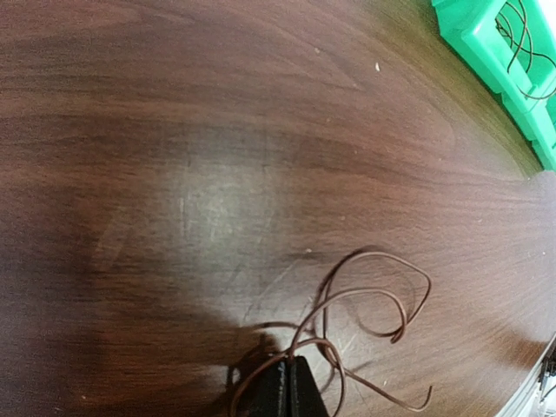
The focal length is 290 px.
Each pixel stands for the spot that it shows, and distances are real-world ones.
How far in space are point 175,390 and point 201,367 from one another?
0.039 feet

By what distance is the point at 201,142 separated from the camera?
0.087 metres

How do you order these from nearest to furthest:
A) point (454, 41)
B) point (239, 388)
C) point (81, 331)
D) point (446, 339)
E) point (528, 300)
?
1. point (81, 331)
2. point (239, 388)
3. point (446, 339)
4. point (454, 41)
5. point (528, 300)

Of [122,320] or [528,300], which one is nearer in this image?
[122,320]

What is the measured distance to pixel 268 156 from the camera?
98mm

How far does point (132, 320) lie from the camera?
73mm

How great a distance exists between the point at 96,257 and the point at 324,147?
8.7 cm

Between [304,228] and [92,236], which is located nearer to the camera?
[92,236]

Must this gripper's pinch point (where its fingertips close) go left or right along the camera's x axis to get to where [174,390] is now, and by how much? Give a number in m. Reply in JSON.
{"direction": "left", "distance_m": 0.036}

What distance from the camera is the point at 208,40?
0.290 ft

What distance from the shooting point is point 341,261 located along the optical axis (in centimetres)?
11.1

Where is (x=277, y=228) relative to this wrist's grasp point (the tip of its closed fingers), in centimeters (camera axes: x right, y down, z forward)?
(-0.4, -4.9, 0.5)

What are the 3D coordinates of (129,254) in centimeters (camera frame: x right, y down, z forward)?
(-4.4, 1.1, 7.4)

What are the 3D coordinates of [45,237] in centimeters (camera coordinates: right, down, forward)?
(-6.6, 0.6, 6.2)

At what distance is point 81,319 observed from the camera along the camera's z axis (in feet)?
0.214

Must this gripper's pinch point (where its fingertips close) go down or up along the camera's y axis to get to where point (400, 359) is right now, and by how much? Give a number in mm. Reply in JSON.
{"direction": "down", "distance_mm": 18}

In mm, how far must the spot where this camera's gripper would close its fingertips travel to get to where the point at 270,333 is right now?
15

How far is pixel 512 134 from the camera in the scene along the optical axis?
0.801 ft

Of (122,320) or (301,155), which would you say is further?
(301,155)

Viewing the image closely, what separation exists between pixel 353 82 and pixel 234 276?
9.8cm

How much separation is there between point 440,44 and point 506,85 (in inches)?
2.67

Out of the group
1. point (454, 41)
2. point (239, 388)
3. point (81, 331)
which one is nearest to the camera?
point (81, 331)

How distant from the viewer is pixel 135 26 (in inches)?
2.98

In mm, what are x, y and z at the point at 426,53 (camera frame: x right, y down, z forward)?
(95, -110, 161)

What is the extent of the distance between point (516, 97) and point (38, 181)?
0.312 metres

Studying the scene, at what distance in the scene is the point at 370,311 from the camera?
0.117m

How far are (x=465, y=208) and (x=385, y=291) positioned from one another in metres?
0.092
